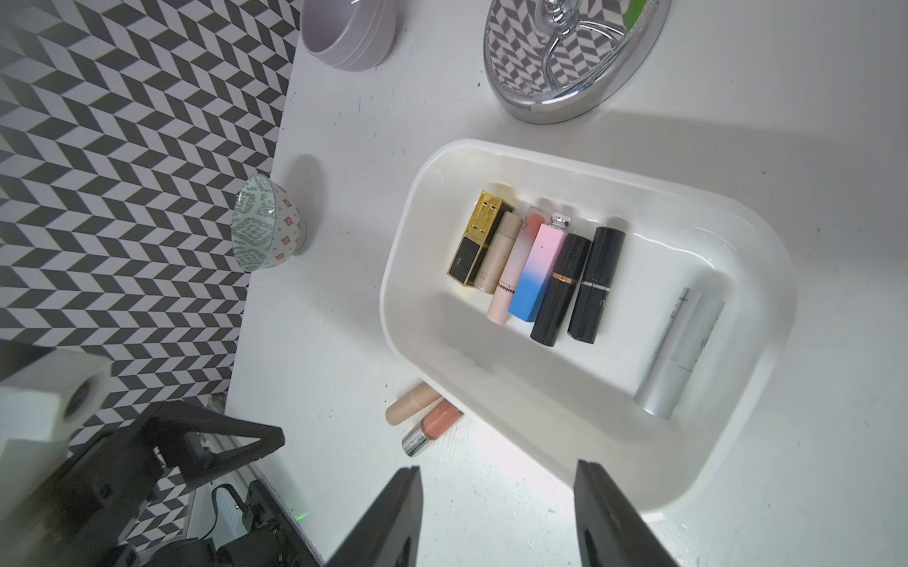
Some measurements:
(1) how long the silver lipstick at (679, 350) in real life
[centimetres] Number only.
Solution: 7.6
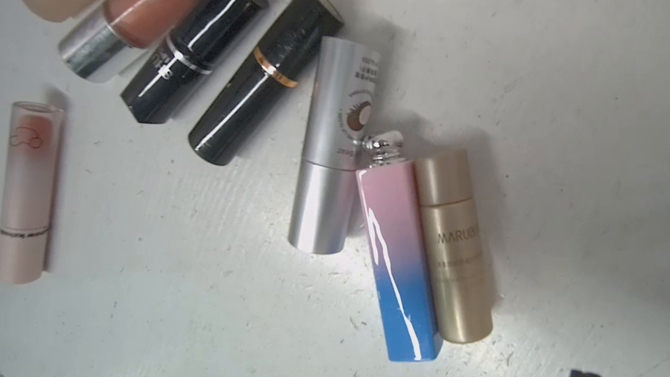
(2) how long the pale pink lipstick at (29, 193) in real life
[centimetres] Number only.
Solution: 9.2
